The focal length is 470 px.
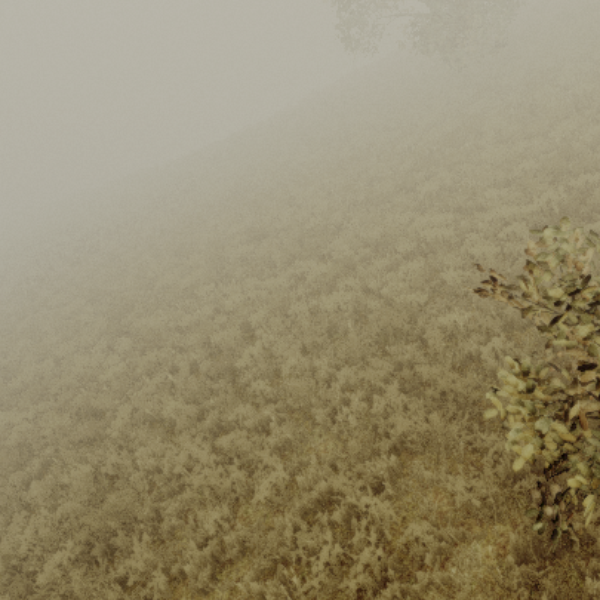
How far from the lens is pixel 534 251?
405 centimetres

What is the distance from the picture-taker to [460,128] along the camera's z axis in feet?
50.2

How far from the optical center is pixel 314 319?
8695 millimetres

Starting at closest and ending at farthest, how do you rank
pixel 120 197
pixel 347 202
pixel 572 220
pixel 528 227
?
pixel 572 220 → pixel 528 227 → pixel 347 202 → pixel 120 197

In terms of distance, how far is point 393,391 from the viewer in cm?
617

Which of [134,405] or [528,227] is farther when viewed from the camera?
[134,405]

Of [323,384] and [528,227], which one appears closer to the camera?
[323,384]

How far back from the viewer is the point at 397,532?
5217mm

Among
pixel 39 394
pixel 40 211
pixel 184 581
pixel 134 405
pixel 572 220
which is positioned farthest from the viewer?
pixel 40 211

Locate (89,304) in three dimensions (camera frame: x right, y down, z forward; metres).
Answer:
(-7.23, 0.14, 16.40)

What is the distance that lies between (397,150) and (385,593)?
14261mm

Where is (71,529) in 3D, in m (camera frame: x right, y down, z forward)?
(-3.21, 3.23, 6.74)

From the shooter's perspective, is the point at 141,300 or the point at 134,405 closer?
the point at 134,405

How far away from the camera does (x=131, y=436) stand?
8454 millimetres

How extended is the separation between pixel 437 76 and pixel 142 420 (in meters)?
22.4

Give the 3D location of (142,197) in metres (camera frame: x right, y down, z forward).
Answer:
(-10.02, -6.55, 30.36)

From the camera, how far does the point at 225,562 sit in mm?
5758

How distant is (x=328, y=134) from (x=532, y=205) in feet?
53.1

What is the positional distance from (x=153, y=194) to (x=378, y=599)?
2896 centimetres

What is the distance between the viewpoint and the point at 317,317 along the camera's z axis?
8.71m

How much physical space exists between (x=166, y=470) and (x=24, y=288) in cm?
1894
